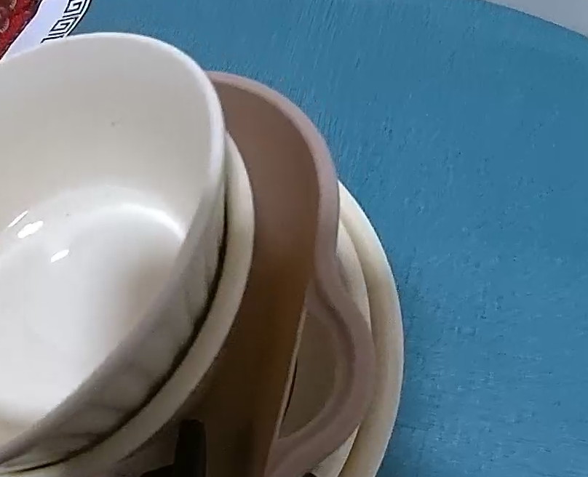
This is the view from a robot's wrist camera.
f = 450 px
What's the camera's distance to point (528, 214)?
I'd estimate 200mm.
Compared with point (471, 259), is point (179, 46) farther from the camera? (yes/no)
yes
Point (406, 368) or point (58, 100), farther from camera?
Point (406, 368) is deeper.
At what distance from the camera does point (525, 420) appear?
It's 161mm away.
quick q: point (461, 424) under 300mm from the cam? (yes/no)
yes
